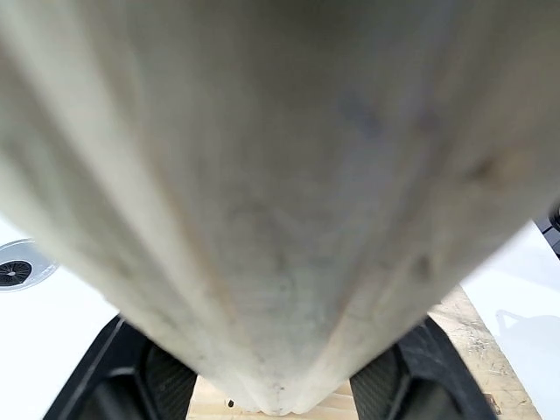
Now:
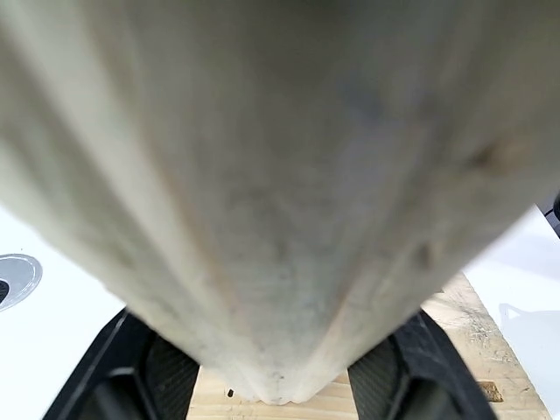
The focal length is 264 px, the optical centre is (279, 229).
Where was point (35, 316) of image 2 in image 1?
[56, 292]
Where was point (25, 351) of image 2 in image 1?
[46, 323]
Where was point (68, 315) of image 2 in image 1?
[87, 293]
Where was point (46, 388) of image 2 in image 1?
[65, 358]
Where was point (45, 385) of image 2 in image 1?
[63, 355]
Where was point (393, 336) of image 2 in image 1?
on the gripper
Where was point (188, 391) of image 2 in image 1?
on the gripper
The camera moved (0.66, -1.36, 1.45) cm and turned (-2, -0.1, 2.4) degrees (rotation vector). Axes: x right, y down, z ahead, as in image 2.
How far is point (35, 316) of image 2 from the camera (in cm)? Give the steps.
Same point in image 1: (56, 292)
Lens distortion: small
With the camera's turn undone = (56, 292) rotated by (2, 0.1, -2.4) degrees = (61, 291)
Disparity in x = 61 - 35 = 26 px
Pixels from centre = 61 - 279 = -218 px
Depth = (focal length * move right - pixels from centre * move ahead) / disparity = (264 * 0.66 - (-218) * 1.45) / 26 = (174.24 - (-316.1)) / 26 = 490.34 / 26 = 18.9 cm
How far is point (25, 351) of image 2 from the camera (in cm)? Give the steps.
Same point in image 1: (46, 323)
Lens distortion: small
With the camera's turn undone = (46, 323) rotated by (2, 0.1, -2.4) degrees = (54, 322)
Disparity in x = 54 - 25 = 29 px
Pixels from centre = 54 - 279 = -225 px
Depth = (focal length * move right - pixels from centre * move ahead) / disparity = (264 * 0.66 - (-225) * 1.45) / 29 = (174.24 - (-326.25)) / 29 = 500.49 / 29 = 17.3 cm
